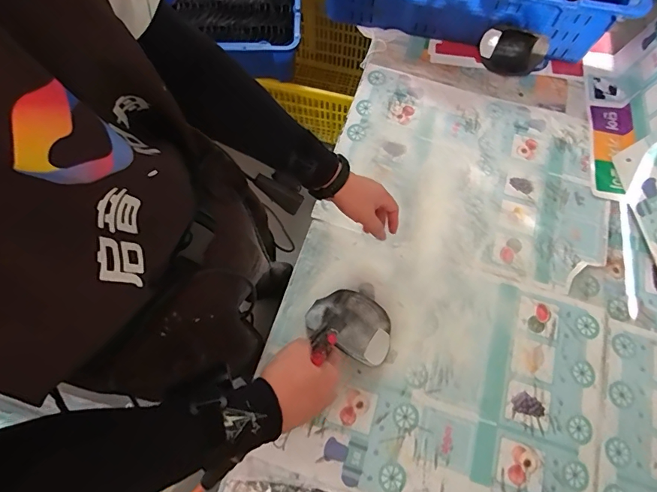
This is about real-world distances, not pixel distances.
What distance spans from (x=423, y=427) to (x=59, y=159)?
0.616m

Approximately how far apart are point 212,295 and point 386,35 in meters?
0.768

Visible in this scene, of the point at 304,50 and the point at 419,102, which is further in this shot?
the point at 304,50

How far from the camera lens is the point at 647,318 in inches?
28.74

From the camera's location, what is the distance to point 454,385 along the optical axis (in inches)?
27.09

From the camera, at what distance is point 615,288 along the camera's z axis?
0.751 metres

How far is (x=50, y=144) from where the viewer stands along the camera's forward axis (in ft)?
0.790

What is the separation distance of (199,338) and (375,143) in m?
0.524

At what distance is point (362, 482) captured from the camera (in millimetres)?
644

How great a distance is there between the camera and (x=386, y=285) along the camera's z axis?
73.9cm

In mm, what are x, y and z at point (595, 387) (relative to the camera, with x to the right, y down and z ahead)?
(434, 227, 689)

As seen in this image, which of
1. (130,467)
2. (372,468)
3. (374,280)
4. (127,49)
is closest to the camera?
(127,49)

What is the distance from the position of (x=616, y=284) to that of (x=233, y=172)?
700 millimetres

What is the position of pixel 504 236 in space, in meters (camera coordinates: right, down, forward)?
(0.329, -0.020, 0.771)

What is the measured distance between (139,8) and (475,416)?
0.692 metres

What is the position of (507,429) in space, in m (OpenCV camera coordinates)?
(0.277, 0.281, 0.665)

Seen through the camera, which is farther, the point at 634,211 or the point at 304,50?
the point at 304,50

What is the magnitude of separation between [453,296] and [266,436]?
41.7 centimetres

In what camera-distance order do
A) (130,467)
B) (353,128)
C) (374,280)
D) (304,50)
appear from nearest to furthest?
(130,467)
(374,280)
(353,128)
(304,50)

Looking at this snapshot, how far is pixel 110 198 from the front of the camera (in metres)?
0.313

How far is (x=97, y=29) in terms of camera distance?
26.0 centimetres

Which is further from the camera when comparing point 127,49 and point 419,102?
point 419,102

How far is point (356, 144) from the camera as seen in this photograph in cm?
83.5
